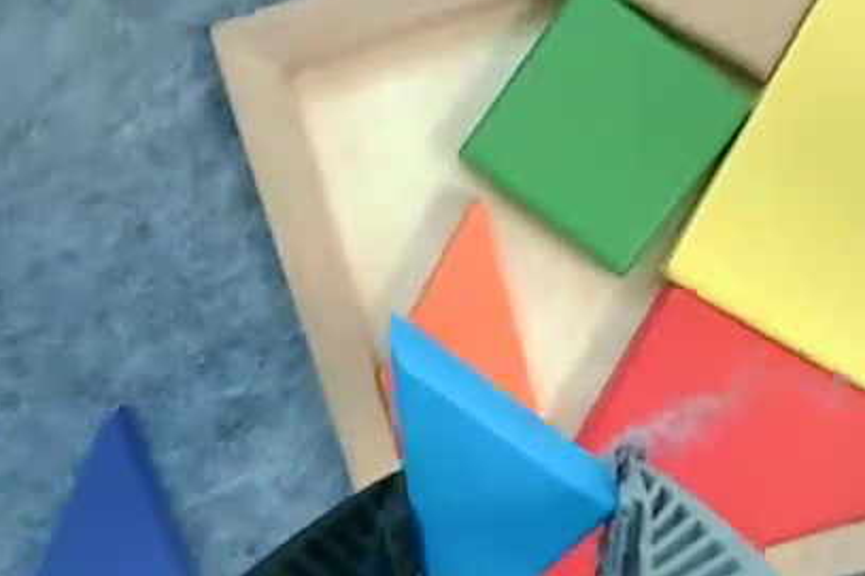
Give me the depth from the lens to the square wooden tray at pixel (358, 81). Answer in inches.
6.5 inches.
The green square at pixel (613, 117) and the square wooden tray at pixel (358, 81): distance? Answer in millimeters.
44 millimeters.
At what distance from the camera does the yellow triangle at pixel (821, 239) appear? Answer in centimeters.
15.8 centimeters.
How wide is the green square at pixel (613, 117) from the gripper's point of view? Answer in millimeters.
35 millimeters.
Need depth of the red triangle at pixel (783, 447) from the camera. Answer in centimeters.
16.4 centimeters.
